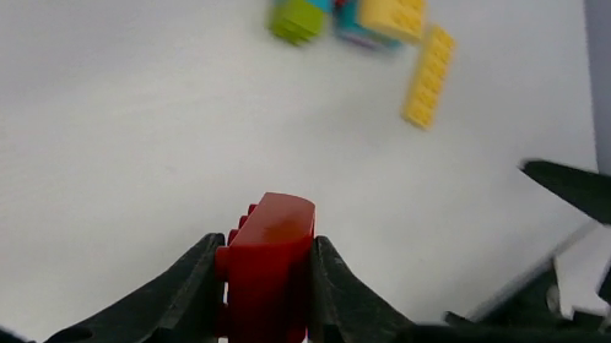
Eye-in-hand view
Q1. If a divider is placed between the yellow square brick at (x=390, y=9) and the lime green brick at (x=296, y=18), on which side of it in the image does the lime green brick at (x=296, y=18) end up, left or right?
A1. Left

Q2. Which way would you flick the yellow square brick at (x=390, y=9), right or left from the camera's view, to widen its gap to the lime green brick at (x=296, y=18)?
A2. Right

